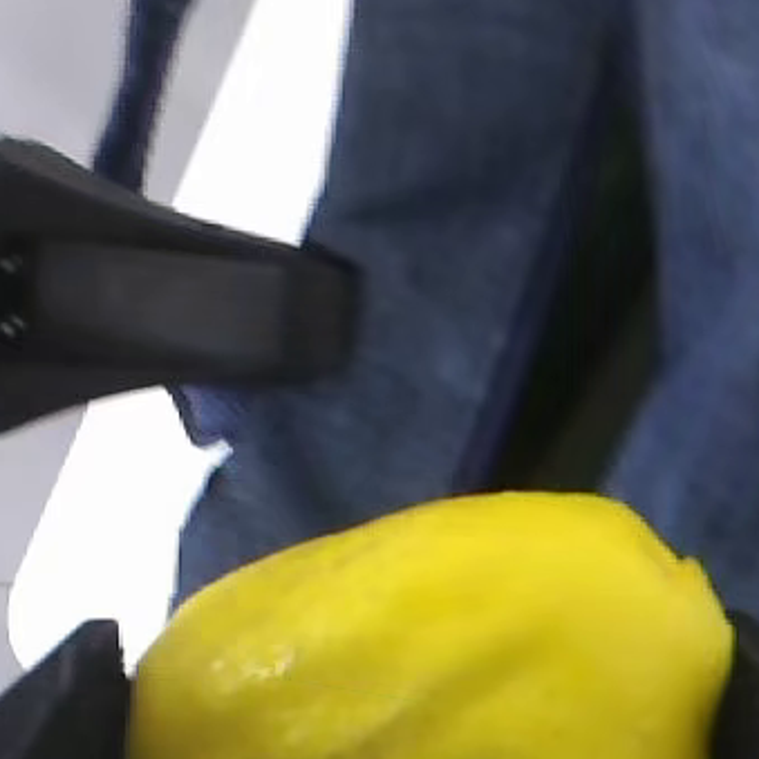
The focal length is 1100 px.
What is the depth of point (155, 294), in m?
0.185
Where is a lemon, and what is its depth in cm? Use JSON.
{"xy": [430, 726], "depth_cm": 10.0}
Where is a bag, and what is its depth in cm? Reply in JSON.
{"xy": [755, 298], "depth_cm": 17.4}
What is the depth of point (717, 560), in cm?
18.5
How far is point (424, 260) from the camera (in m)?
0.190
